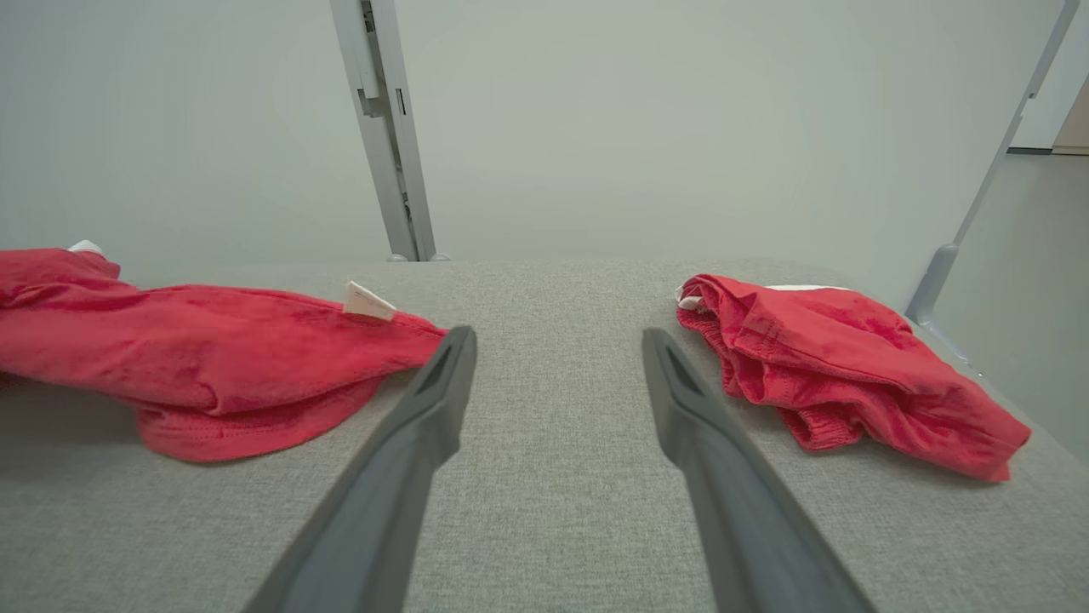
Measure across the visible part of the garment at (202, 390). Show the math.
Real size: about 9.2 cm
Edges: (189, 460), (223, 287)
Size in pixels = sqrt((223 - 189)^2 + (460 - 287)^2) = 176 px
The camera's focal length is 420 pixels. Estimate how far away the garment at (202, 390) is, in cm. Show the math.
Depth = focal length * real size / size in pixels = 420 * 9.2 / 176 = 22.0 cm
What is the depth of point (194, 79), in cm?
58.7
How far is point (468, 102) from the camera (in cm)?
61.4
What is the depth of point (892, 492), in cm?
19.9
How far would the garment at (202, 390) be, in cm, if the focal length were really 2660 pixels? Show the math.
Depth = focal length * real size / size in pixels = 2660 * 9.2 / 176 = 139.0 cm
